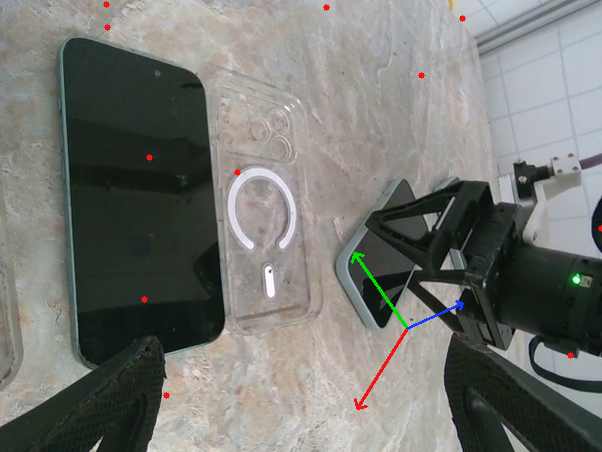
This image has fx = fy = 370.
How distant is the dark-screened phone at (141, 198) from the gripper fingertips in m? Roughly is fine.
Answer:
Approx. 0.12 m
